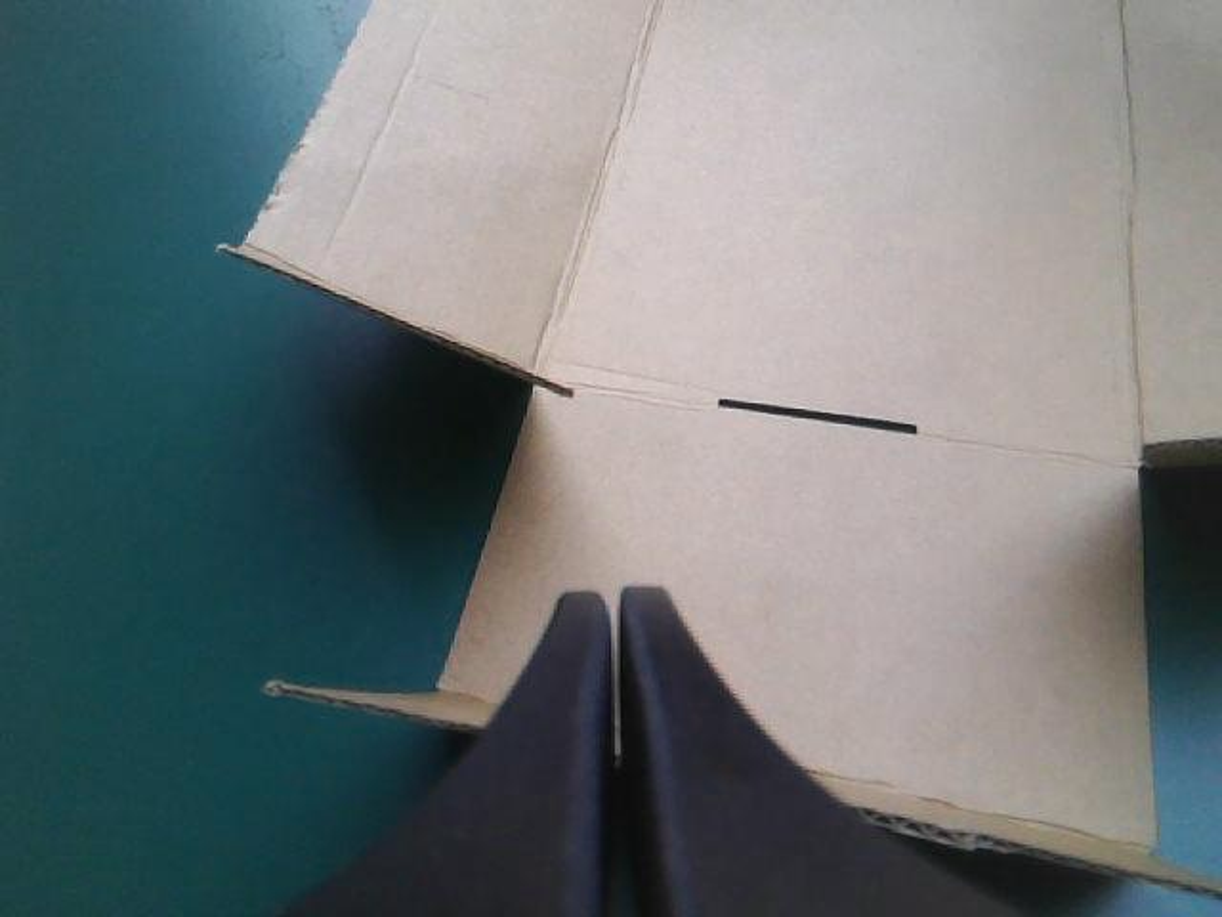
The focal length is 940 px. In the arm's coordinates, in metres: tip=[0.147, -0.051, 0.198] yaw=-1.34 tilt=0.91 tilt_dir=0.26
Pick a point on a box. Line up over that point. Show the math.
Box: at (846, 277)
Going straight down, the gripper lands at: (644, 819)
Error right in the image ≈ 0.074 m
Error up in the image ≈ 0.159 m
Image right, in the arm's axes = (cos(yaw), sin(yaw)) = (cos(-1.34), sin(-1.34)) = (0.229, -0.973)
Image up, in the arm's axes = (-sin(yaw), cos(yaw)) = (0.973, 0.229)
Move = error right × image right + error up × image up = 0.074 × (0.229, -0.973) + 0.159 × (0.973, 0.229) = (0.172, -0.036) m
New position = tip + move = (0.147, -0.051) + (0.172, -0.036) = (0.319, -0.087) m
Length of the move = √(0.172² + (-0.036)²) = 0.176 m
Lined up before the move (within 0.02 m)? 0.176 ≥ 0.02, so no
